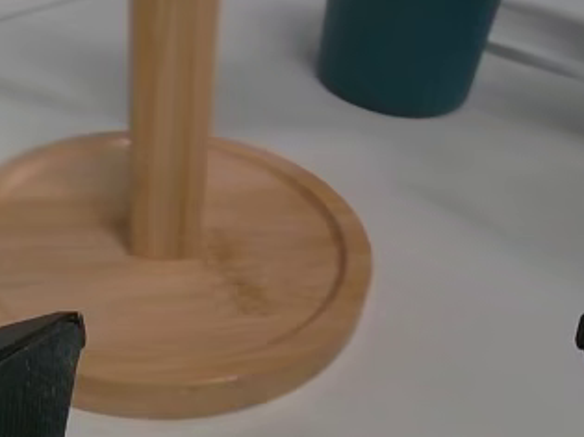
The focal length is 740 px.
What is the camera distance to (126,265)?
20.6 cm

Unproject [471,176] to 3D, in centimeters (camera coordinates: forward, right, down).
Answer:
(29.9, 7.1, -1.6)

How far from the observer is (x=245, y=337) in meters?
0.19

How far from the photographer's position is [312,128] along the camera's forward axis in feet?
1.03

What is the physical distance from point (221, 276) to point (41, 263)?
0.05m

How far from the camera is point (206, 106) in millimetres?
190

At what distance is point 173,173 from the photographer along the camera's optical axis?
19.7cm

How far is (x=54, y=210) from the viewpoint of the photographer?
22.1 centimetres

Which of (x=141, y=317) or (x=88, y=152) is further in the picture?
(x=88, y=152)

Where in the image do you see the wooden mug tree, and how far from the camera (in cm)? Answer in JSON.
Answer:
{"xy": [169, 45], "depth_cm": 17.8}

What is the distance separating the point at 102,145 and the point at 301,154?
7.9 centimetres

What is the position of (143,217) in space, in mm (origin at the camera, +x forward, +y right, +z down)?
(203, -41, 0)

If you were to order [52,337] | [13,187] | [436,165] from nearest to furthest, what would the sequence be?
[52,337] < [13,187] < [436,165]

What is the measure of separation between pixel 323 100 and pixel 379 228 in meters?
0.10

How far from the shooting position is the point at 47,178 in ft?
0.77

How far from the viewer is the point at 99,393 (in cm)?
17.3

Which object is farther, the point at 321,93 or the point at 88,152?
the point at 321,93
